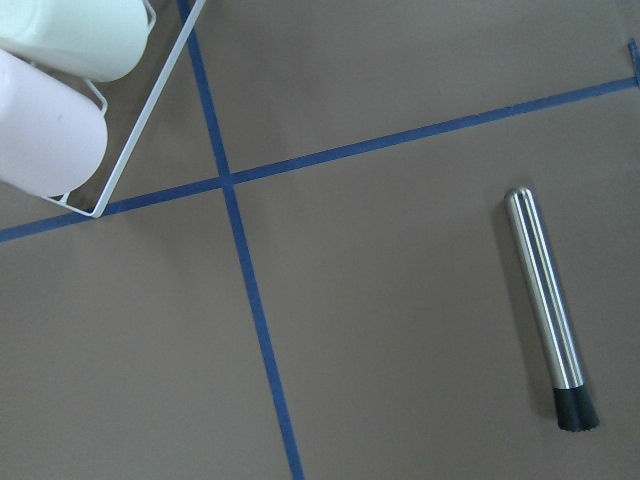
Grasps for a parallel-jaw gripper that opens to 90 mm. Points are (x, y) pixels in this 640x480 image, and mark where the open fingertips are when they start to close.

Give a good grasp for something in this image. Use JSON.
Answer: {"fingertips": [[120, 135], [147, 147]]}

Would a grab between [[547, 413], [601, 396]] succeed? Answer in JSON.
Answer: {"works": false, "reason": "off_balance"}

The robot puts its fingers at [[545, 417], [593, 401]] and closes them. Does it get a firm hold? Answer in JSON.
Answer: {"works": false, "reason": "off_balance"}

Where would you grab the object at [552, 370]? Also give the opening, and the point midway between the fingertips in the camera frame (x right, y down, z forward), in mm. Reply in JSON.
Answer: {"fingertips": [[517, 310], [568, 299]], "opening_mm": 48, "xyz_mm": [196, 55, 410]}

